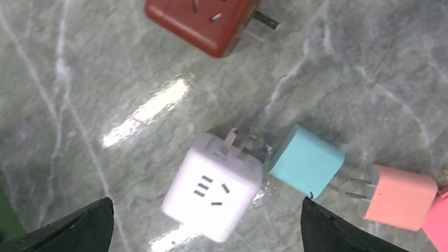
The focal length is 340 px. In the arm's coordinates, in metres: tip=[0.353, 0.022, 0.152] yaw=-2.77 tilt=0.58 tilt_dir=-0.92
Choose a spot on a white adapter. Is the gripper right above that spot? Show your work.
White adapter: pixel (215, 187)
Where the gripper would land: (243, 135)
Gap right in the picture ≈ -0.012 m
Gap up in the picture ≈ -0.024 m
Picture right, in the arm's axes = (cos(yaw), sin(yaw)) = (cos(-2.77), sin(-2.77)) = (-0.932, -0.363)
Picture up, in the arm's axes = (-sin(yaw), cos(yaw)) = (0.363, -0.932)
Move = gap right * picture right + gap up * picture up = -0.012 * (-0.932, -0.363) + (-0.024) * (0.363, -0.932) = (0.002, 0.027) m
Target = tip + move = (0.353, 0.022) + (0.002, 0.027) = (0.355, 0.049) m
Distance to move = sqrt(0.002^2 + 0.027^2) = 0.027 m
Lined up (within 0.02 m)? 0.027 >= 0.02, so no
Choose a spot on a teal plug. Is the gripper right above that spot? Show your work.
Teal plug: pixel (307, 161)
Where the gripper would land: (243, 135)
Gap right in the picture ≈ 0.051 m
Gap up in the picture ≈ -0.011 m
Picture right, in the arm's axes = (cos(yaw), sin(yaw)) = (cos(-2.77), sin(-2.77)) = (-0.932, -0.363)
Picture up, in the arm's axes = (-sin(yaw), cos(yaw)) = (0.363, -0.932)
Move = gap right * picture right + gap up * picture up = 0.051 * (-0.932, -0.363) + (-0.011) * (0.363, -0.932) = (-0.052, -0.008) m
Target = tip + move = (0.353, 0.022) + (-0.052, -0.008) = (0.301, 0.014) m
Distance to move = sqrt((-0.052)^2 + (-0.008)^2) = 0.053 m
Lined up (within 0.02 m)? 0.053 >= 0.02, so no
